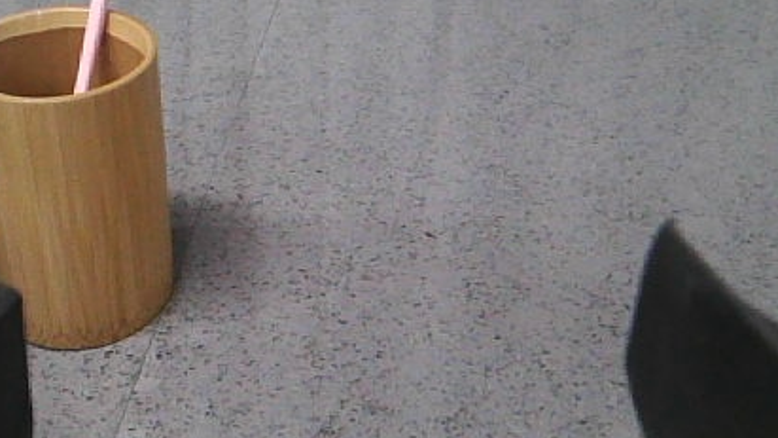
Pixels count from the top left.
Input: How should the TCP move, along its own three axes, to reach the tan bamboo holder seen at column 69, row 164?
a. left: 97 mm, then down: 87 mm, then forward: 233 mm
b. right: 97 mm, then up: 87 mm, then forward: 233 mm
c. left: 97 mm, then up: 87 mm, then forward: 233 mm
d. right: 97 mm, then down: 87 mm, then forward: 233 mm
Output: a
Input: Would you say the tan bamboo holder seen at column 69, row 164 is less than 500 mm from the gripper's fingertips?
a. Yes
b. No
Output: a
